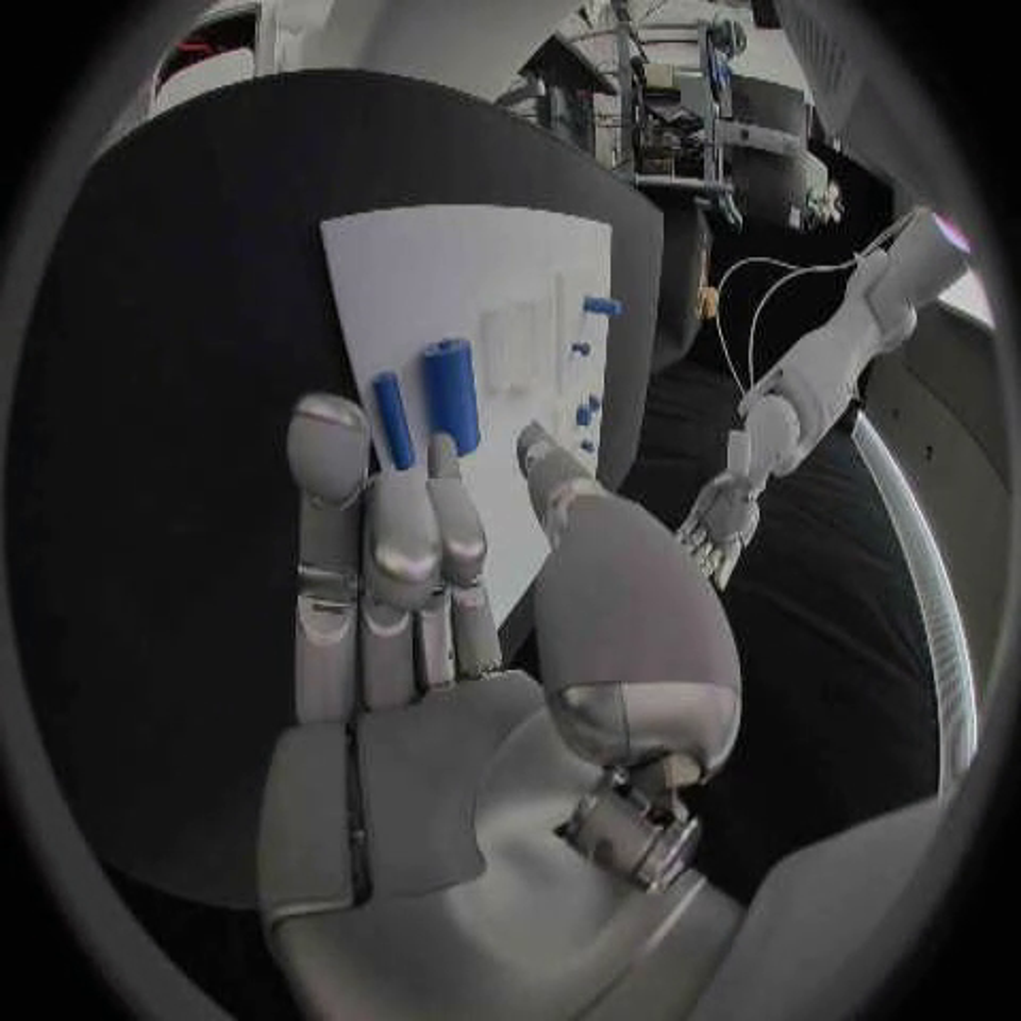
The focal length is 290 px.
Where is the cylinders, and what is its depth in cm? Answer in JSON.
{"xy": [449, 394], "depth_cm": 17.5}
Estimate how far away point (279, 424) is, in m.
0.12
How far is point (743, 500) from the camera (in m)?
0.34
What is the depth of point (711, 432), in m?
1.78
